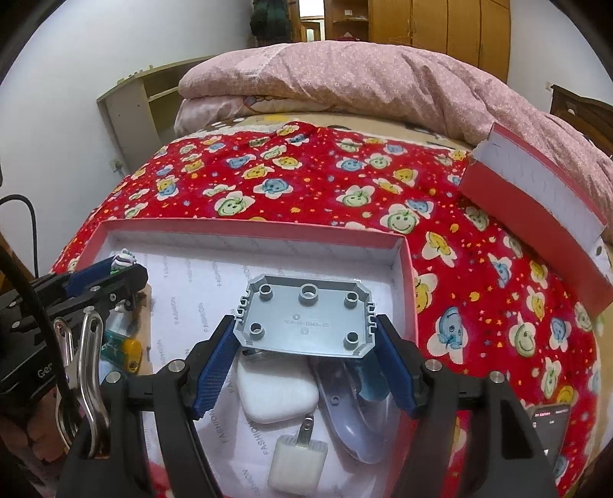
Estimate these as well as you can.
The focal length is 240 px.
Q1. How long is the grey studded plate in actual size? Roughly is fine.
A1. 0.07 m

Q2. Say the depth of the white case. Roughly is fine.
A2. 0.10 m

